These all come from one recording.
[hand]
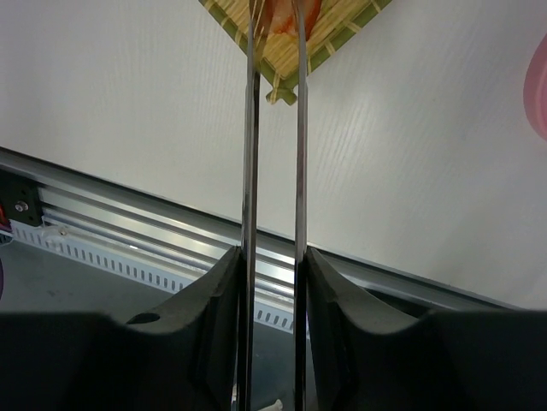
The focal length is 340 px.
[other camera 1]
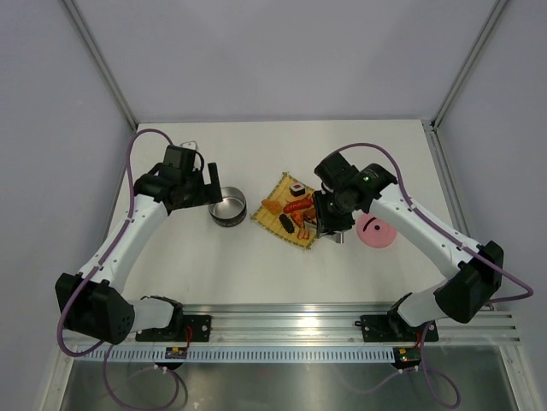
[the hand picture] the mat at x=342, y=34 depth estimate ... 0.233 meters
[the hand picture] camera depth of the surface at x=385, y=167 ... 0.294 meters
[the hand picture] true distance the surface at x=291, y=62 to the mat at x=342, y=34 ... 0.040 meters
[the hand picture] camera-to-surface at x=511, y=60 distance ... 0.229 meters
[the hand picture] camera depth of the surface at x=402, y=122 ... 0.269 meters
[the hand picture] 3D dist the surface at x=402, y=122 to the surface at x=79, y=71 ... 0.292 meters
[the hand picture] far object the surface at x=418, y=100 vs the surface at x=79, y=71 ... the surface at x=79, y=71
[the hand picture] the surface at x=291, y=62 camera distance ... 0.246 meters
